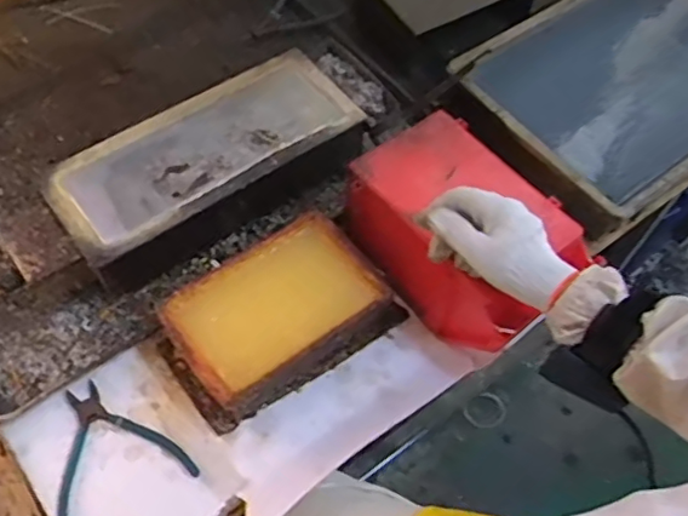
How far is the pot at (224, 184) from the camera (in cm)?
77.3
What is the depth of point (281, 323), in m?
0.654
